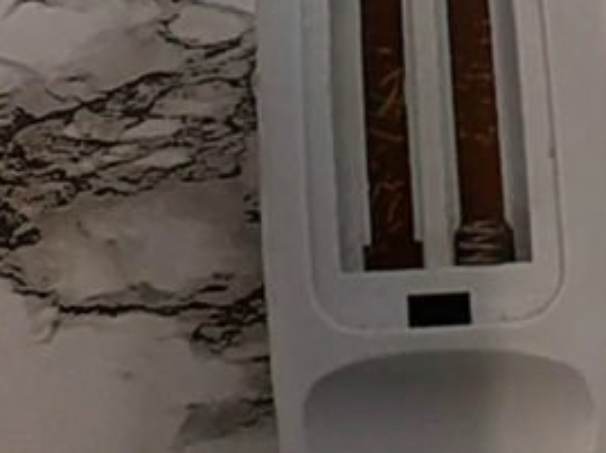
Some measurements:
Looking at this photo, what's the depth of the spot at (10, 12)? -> 13.2 centimeters
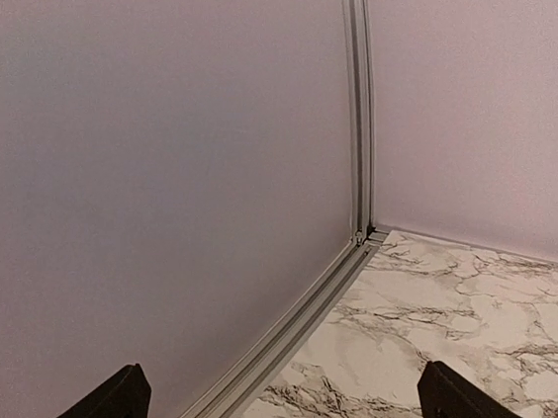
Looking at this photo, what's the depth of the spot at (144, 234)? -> 24.4 centimeters
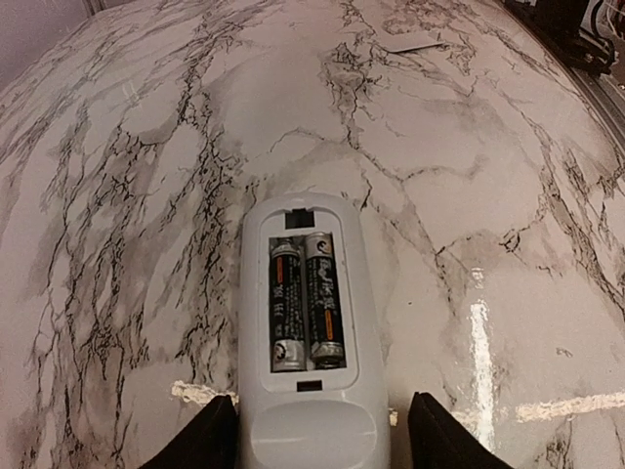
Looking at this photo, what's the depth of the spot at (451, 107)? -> 18.1 centimeters
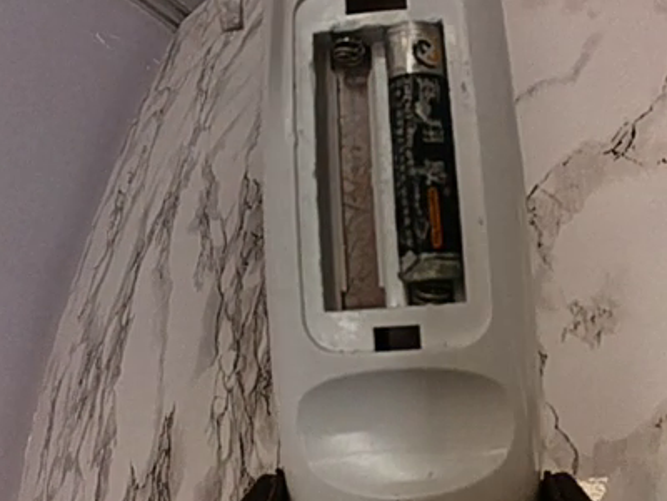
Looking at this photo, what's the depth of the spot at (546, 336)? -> 15.7 centimeters
